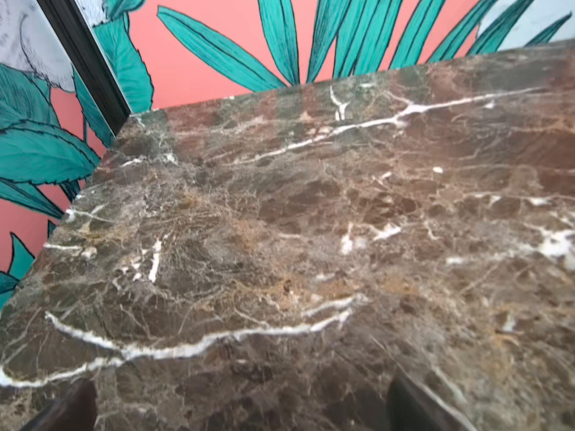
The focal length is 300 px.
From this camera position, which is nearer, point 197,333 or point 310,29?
point 197,333

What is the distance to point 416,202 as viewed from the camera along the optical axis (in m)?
0.24

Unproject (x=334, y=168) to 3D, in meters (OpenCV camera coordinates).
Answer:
(0.038, -0.039, 0.277)

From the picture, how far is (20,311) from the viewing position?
0.689 feet

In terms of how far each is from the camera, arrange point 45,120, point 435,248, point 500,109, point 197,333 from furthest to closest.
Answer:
point 45,120 → point 500,109 → point 435,248 → point 197,333

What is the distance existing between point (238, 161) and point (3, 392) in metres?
0.25

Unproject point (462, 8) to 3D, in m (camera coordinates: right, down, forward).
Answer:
(0.187, -0.212, 0.372)

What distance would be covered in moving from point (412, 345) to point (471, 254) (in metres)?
0.07

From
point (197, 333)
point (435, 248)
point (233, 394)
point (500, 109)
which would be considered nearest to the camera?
point (233, 394)

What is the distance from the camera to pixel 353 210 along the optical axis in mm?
242

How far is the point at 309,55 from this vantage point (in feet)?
1.31

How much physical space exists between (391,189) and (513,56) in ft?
0.73

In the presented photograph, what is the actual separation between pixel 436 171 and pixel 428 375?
149 mm

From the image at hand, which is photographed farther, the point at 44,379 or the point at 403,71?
the point at 403,71

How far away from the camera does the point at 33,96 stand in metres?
0.30

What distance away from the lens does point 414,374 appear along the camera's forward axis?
165 mm

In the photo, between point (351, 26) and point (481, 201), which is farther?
point (351, 26)

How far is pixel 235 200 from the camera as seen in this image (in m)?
0.27

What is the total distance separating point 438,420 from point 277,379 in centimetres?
10.5

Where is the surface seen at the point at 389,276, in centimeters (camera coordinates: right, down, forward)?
(6.2, 3.6, 20.3)

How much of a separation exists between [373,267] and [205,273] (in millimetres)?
117

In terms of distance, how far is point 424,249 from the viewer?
213 millimetres

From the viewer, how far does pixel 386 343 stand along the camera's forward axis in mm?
176
